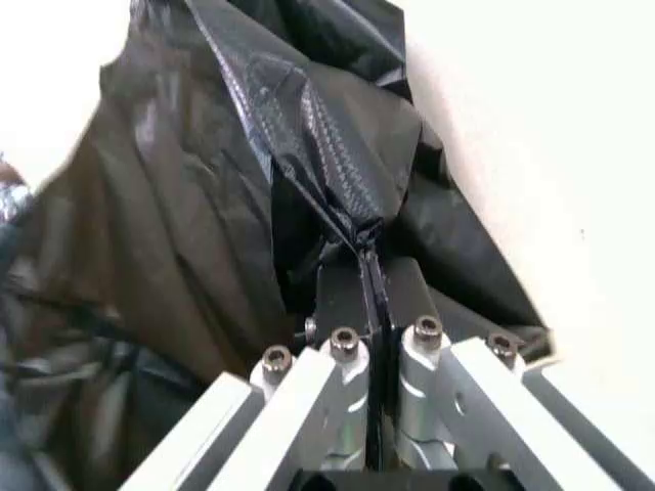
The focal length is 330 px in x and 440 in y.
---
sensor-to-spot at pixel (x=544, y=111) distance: 30.5 cm
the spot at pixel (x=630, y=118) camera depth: 28.7 cm
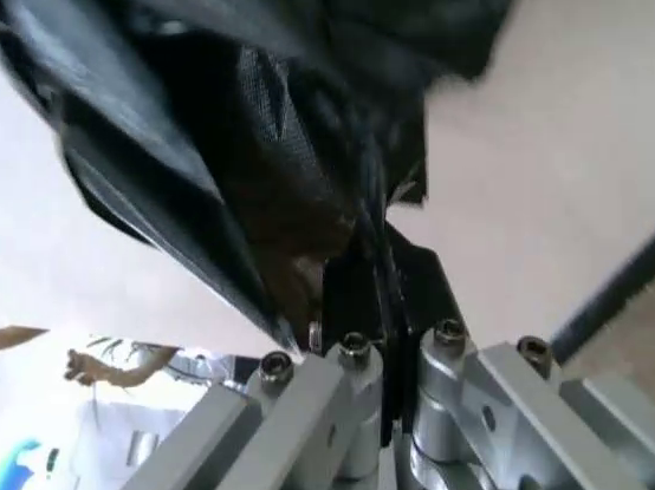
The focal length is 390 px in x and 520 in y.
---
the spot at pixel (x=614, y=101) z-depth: 36.9 cm
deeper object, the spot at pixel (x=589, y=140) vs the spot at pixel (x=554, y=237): the spot at pixel (x=554, y=237)
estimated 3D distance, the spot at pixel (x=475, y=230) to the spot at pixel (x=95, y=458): 111.5 cm
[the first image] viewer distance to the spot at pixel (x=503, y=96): 31.2 cm
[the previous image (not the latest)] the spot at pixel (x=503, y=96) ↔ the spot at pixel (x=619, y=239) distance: 16.4 cm
